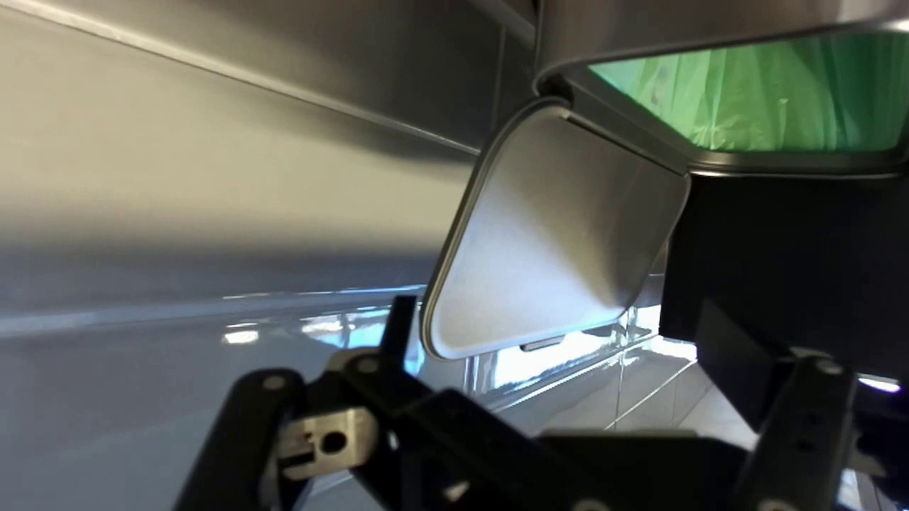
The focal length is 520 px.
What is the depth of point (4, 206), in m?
0.169
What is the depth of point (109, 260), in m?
0.197
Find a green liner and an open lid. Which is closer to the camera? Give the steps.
Green liner: pixel (767, 100), depth: about 31.5 cm
Open lid: pixel (547, 242), depth: about 24.2 cm
Comparison: 24.2 < 31.5
Answer: open lid
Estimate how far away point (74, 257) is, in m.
0.187
